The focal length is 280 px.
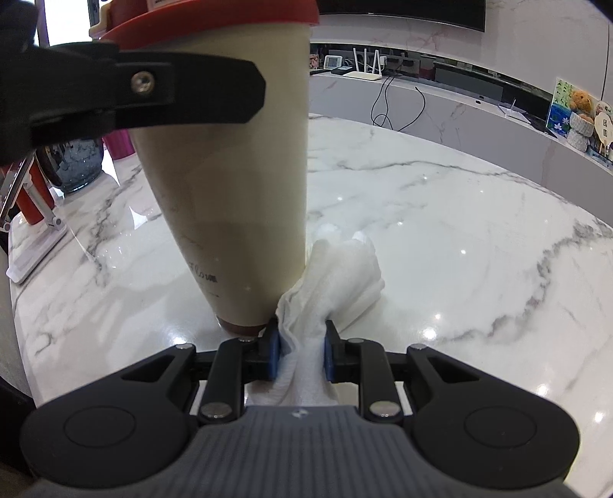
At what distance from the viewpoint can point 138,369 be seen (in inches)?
2.67

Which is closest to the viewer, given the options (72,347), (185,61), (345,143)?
(185,61)

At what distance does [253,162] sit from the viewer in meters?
0.094

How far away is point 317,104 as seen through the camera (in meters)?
1.459

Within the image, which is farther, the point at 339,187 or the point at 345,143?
the point at 345,143

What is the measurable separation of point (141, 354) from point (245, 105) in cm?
17.0

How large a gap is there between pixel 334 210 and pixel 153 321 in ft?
0.603

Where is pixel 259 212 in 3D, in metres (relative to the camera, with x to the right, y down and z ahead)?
(-0.016, -0.018, 0.109)

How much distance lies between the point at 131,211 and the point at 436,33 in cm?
159.2

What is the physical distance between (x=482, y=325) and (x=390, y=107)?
1366mm

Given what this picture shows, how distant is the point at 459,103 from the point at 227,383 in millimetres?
1398

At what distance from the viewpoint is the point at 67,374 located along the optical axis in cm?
14.8

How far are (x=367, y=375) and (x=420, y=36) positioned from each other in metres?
1.676

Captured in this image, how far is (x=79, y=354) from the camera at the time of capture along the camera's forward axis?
0.529 feet

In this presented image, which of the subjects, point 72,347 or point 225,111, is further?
point 72,347

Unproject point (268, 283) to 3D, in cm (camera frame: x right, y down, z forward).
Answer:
(-1.5, 1.1, 13.5)

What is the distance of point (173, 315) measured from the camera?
0.188 meters

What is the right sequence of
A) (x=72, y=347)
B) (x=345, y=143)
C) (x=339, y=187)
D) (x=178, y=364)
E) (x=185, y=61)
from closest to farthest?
1. (x=185, y=61)
2. (x=178, y=364)
3. (x=72, y=347)
4. (x=339, y=187)
5. (x=345, y=143)

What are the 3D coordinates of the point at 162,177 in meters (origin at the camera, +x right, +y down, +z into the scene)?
(-0.050, -0.030, 0.093)

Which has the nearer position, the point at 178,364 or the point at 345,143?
the point at 178,364

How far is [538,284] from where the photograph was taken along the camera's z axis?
0.187 metres

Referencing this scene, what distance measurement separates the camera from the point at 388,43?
1.202 meters

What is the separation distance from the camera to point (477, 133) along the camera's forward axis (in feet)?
3.409
